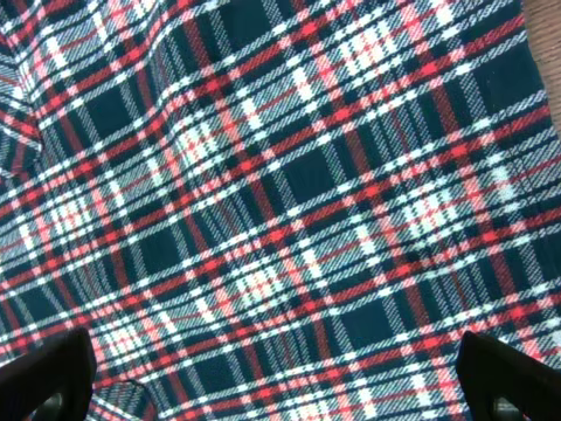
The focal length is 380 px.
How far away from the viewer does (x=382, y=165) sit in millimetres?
165

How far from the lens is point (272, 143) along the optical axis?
0.574 feet

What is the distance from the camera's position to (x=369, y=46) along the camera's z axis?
0.157 meters

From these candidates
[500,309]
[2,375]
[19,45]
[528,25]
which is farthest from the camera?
[19,45]

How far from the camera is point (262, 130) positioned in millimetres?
175

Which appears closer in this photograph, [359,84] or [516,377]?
[516,377]

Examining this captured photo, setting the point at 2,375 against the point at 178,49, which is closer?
the point at 2,375

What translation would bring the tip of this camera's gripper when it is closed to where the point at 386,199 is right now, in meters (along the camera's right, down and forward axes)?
(0.046, -0.039, 0.071)

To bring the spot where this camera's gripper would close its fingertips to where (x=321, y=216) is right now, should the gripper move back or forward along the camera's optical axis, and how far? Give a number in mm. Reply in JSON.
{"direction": "forward", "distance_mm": 81}

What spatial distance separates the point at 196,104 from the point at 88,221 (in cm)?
9.1

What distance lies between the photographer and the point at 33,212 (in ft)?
0.699

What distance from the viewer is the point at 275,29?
0.165 meters

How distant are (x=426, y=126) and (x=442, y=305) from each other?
80mm

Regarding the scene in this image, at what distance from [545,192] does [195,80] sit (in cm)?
15.6

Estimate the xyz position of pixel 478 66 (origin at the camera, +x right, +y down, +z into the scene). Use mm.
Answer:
(79, -58, 149)

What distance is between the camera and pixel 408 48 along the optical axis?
0.154 meters

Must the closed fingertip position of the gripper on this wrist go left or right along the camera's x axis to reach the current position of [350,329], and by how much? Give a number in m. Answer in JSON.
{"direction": "right", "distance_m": 0.032}

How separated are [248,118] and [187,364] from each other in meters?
0.136

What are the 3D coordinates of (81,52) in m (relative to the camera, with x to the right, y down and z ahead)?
(-0.100, -0.079, 0.189)

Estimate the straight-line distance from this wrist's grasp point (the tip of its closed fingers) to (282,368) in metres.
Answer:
0.110

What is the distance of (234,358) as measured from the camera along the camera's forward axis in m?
0.200

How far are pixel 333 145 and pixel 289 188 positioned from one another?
0.028m

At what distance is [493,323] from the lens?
0.543 feet

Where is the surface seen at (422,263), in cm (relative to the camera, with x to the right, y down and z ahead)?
(6.4, 2.4, 16.9)

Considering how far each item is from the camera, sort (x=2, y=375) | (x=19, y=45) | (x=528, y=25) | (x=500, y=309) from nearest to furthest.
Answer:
(x=2, y=375) < (x=528, y=25) < (x=500, y=309) < (x=19, y=45)

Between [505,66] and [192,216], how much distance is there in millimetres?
152

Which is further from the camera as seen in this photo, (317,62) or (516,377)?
(317,62)
